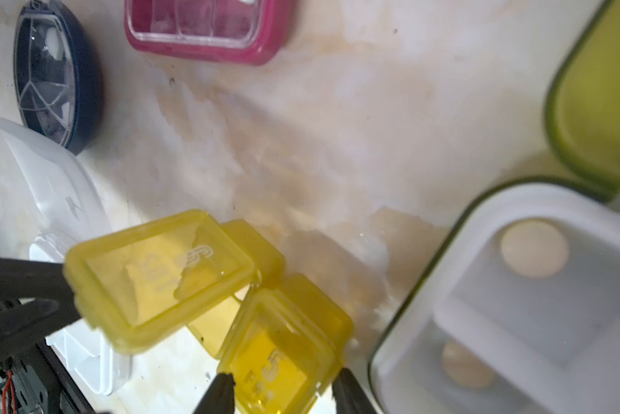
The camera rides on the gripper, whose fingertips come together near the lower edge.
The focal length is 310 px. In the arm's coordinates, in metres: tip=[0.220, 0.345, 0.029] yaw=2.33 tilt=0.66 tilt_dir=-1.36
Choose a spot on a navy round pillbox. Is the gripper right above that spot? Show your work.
Navy round pillbox: at (55, 79)
Spot straight below the gripper: (287, 393)
Gap right in the image ≈ -0.139 m
Gap up in the image ≈ 0.106 m
Image right, in the arm's axes = (cos(yaw), sin(yaw)) = (cos(2.33), sin(2.33)) = (-0.688, 0.725)
Image up, in the arm's axes = (-sin(yaw), cos(yaw)) = (-0.725, -0.688)
Move = gap right × image right + gap up × image up = -0.139 × (-0.688, 0.725) + 0.106 × (-0.725, -0.688) = (0.019, -0.174) m
New position = tip + move = (0.220, 0.345) + (0.019, -0.174) = (0.239, 0.171) m
Distance to move = √(0.019² + (-0.174)²) = 0.175 m
Lined up (within 0.02 m)? 0.175 ≥ 0.02, so no
